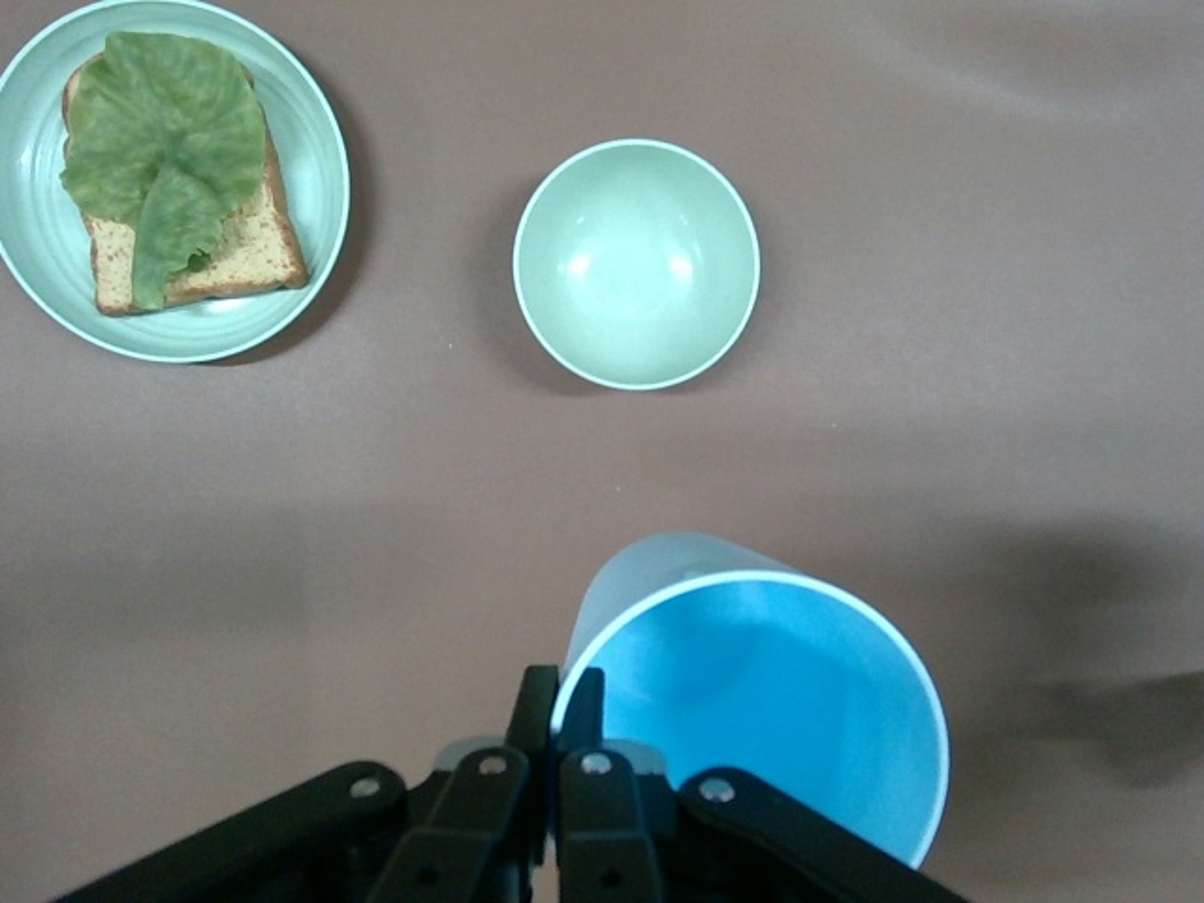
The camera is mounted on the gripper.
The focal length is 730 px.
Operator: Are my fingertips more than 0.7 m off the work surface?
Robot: Nope.
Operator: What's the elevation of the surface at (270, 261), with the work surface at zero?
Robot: Roughly 0.025 m.
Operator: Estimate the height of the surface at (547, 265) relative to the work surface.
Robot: Roughly 0.025 m.
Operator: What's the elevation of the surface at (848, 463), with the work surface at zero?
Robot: Roughly 0.000 m.
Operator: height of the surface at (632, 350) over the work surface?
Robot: Roughly 0.018 m.
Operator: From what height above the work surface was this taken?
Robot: Roughly 0.458 m.
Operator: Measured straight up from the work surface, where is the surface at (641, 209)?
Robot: Roughly 0.016 m.
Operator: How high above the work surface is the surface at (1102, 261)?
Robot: Roughly 0.000 m.
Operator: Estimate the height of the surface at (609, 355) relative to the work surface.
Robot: Roughly 0.022 m.
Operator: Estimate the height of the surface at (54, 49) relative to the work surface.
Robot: Roughly 0.018 m.
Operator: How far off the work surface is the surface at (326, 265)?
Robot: Roughly 0.022 m.
